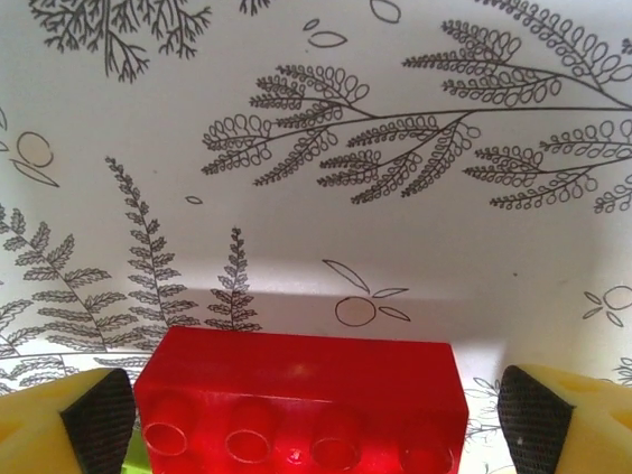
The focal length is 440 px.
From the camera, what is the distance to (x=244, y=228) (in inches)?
3.47

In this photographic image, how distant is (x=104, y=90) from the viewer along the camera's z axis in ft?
0.259

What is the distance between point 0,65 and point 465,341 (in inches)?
4.22

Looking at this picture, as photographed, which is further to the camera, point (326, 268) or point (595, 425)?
point (326, 268)

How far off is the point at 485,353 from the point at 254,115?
0.227 ft

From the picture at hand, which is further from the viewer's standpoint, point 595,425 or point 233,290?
point 233,290

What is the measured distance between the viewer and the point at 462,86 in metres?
0.073

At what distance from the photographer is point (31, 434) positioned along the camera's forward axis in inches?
2.51

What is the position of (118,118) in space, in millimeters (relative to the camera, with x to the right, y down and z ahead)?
(-37, -22, 81)

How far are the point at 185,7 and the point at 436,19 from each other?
0.136 ft

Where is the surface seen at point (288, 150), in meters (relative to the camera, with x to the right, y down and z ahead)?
(-0.005, -0.016, 0.081)

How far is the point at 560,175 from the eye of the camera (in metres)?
0.078

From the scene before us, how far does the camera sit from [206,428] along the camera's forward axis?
84mm

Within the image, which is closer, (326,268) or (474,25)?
(474,25)

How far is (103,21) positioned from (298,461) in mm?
88

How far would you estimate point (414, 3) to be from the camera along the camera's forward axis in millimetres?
69

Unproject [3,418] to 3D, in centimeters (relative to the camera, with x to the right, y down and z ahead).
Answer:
(-5.1, 2.9, 6.9)

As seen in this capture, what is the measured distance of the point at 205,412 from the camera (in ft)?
0.274

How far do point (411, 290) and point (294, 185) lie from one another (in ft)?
0.107

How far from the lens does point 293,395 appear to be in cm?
8.1
